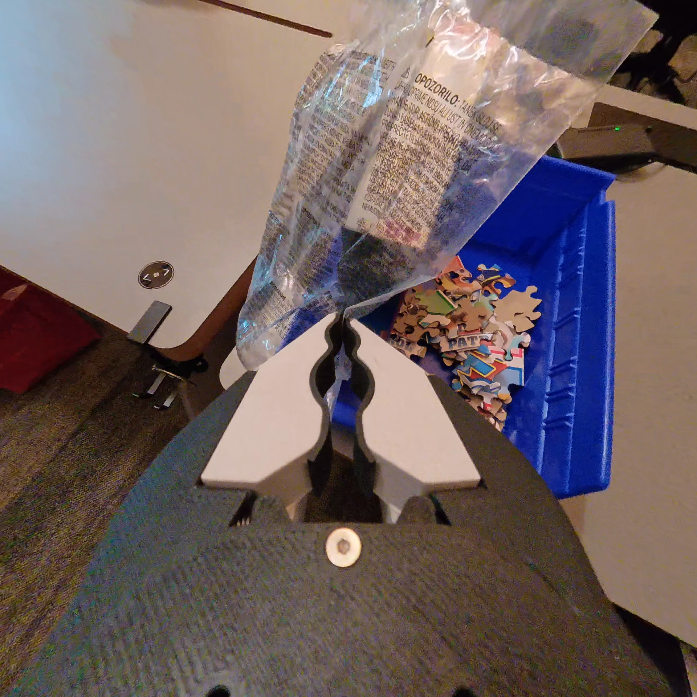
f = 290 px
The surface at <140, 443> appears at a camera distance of 92cm.
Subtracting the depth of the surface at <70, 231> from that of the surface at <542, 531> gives -26cm.
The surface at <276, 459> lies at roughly 7cm from the camera.
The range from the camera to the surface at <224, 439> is 7cm.
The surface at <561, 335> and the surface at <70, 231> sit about 50cm from each other.
